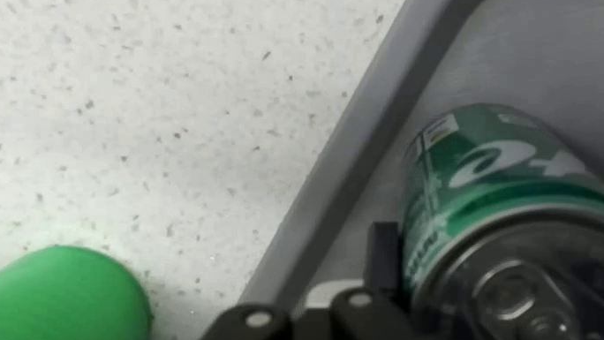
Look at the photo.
[request] what depth is the green can @ (528, 238) at
Answer in cm.
[reply] 12.6 centimetres
[request] What is the distance between the green can @ (528, 238) and the point at (565, 242), measured point to point? Answer in cm.
[reply] 0.8 centimetres
[request] Order the point at (317, 338) and the point at (96, 20) by distance to the camera: which is closest?
[reply] the point at (317, 338)
[request] Is the point at (480, 237) or is the point at (505, 114) the farther one from the camera?
[reply] the point at (505, 114)
[request] closer one? the point at (565, 242) / the point at (290, 146)
[reply] the point at (565, 242)
[request] how about the point at (577, 178), is it farther than 30 centimetres from the camera
Write 1 for yes and 0 for no.
[reply] 0
[request] How far is the point at (290, 146) located from the point at (96, 20)? Answer in cm.
[reply] 7.6 centimetres
[request] What is the distance between the point at (317, 338) and the point at (480, 237), measured point to point? Answer in cm.
[reply] 3.9 centimetres
